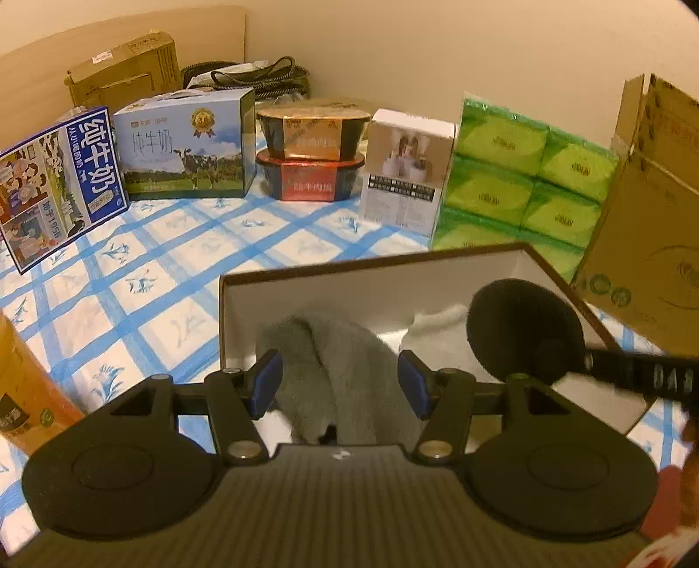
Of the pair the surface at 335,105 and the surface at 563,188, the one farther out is the surface at 335,105.
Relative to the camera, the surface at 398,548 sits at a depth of 1.4 inches.
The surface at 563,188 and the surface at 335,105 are 32.4 inches apart.
